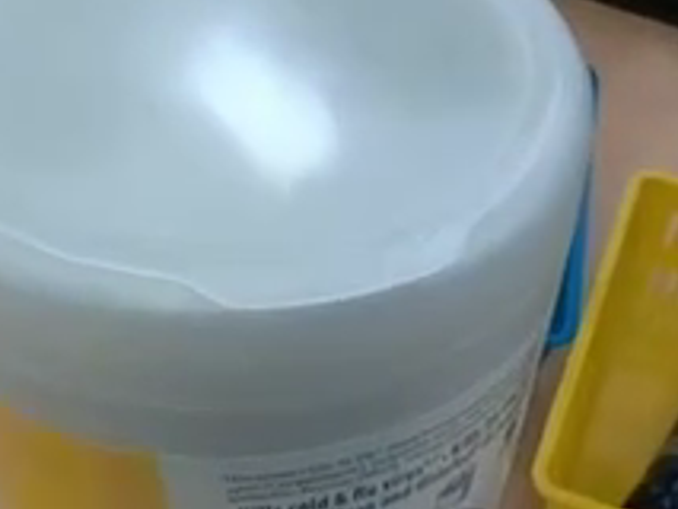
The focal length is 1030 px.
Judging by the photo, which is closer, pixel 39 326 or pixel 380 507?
pixel 39 326

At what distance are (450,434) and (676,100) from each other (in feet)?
1.303

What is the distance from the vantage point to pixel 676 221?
0.375 m

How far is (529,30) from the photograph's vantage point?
16.0 centimetres

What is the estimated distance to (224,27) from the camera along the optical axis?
0.158m

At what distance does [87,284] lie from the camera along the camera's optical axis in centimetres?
12.4

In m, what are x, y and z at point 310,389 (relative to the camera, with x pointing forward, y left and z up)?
(0.130, 0.003, -0.017)

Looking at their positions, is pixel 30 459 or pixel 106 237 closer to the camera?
pixel 106 237

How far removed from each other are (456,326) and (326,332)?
1.8 cm

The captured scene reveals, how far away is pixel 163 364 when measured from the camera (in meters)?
0.127

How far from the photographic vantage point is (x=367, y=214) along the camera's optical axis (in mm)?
130

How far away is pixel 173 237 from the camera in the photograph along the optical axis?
0.128 m

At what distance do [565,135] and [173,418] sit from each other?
66 mm

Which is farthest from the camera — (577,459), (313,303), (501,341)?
(577,459)

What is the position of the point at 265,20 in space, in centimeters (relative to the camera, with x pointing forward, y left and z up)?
(15.9, 1.0, 3.4)

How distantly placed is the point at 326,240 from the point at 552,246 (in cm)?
3.4

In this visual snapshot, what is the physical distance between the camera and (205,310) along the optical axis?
0.402ft

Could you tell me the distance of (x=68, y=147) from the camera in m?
0.138

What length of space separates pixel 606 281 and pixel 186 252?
23.1cm

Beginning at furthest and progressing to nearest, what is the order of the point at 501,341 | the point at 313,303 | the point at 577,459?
the point at 577,459
the point at 501,341
the point at 313,303

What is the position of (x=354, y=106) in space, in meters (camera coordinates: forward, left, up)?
(0.146, -0.003, 0.020)
